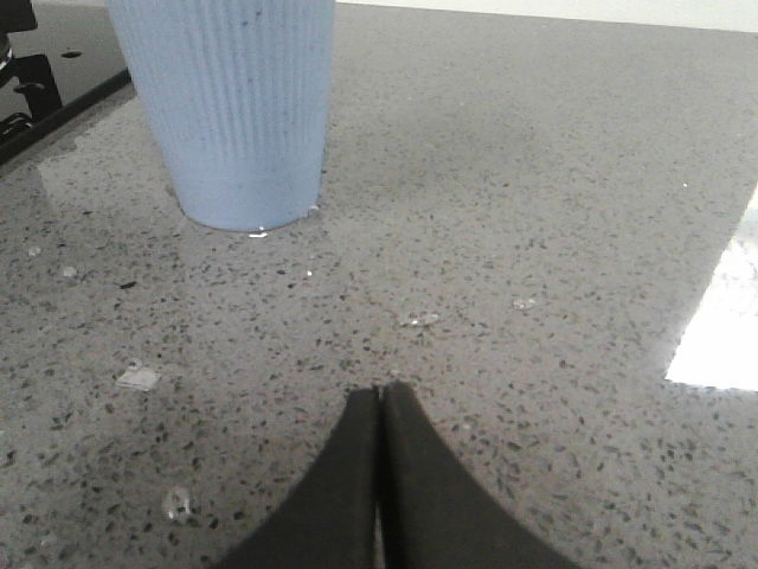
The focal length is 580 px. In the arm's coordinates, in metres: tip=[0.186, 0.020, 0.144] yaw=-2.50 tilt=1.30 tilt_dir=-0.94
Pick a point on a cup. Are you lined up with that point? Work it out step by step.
Cup: at (225, 107)
Spot straight below the gripper: (386, 516)
Offset right in the image ≈ -0.048 m
Offset up in the image ≈ 0.106 m
Image right, in the arm's axes = (cos(yaw), sin(yaw)) = (cos(-2.50), sin(-2.50)) = (-0.801, -0.598)
Image up, in the arm's axes = (-sin(yaw), cos(yaw)) = (0.598, -0.801)
Move = offset right × image right + offset up × image up = -0.048 × (-0.801, -0.598) + 0.106 × (0.598, -0.801) = (0.102, -0.056) m
New position = tip + move = (0.186, 0.020) + (0.102, -0.056) = (0.288, -0.036) m
Length of the move = √(0.102² + (-0.056)²) = 0.116 m
Lined up (within 0.02 m)? 0.116 ≥ 0.02, so no
